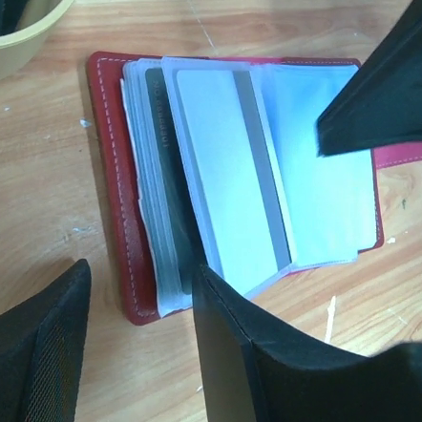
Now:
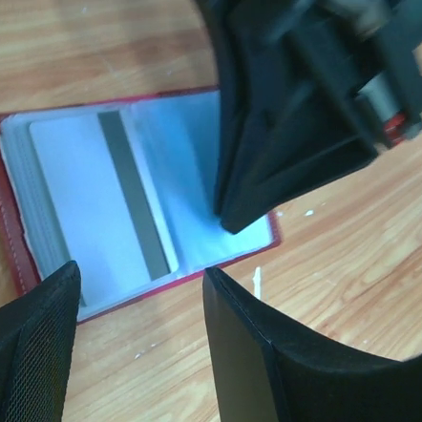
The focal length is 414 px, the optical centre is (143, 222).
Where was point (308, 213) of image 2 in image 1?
[391, 240]
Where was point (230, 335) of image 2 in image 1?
on the gripper
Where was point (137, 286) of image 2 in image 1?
hidden
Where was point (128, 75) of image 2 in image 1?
[229, 55]
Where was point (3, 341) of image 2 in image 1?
on the gripper
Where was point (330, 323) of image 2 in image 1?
hidden
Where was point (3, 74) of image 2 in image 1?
[91, 32]
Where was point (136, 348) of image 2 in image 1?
[199, 380]
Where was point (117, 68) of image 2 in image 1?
[219, 43]
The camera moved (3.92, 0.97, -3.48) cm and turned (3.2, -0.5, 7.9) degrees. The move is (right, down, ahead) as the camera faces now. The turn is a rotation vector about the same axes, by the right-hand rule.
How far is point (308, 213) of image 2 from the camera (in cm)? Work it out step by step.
Same point in image 1: (391, 240)
Lens distortion: small
Corrected for the turn = (391, 240) rotated by (-3.2, 0.5, -7.9) degrees = (398, 229)
Parallax in x = 398 − 308 = 90 px
Pixels from centre = 398 − 143 = 255 px
Depth = (focal length × move right − pixels from centre × move ahead) / parallax = (414 × 3.92 − 255 × (-3.48)) / 90 = (1622.88 − (-887.4)) / 90 = 2510.28 / 90 = 27.9 cm
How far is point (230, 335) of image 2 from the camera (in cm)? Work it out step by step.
Same point in image 1: it moves with the camera, so can't triangulate
Estimated depth ≈ 10.3 cm
